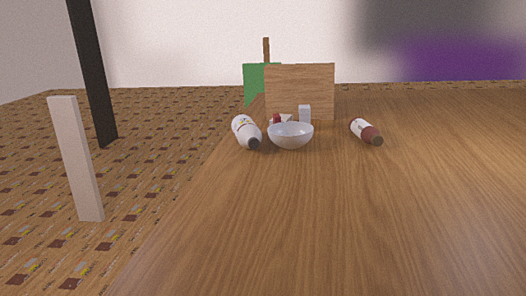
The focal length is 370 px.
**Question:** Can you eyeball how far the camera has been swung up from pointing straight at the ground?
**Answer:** About 69 degrees.

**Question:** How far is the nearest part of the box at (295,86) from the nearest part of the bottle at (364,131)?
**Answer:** About 13.5 centimetres.

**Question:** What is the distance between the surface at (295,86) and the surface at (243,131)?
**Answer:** About 31.2 centimetres.

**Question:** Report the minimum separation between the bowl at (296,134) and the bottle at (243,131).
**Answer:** About 1.7 centimetres.

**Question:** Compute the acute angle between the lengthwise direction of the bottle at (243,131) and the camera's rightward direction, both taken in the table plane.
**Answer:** About 77 degrees.

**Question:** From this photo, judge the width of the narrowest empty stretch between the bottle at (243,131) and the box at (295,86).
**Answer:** About 15.1 centimetres.

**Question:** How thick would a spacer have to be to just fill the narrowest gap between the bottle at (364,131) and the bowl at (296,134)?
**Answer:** About 12.5 centimetres.

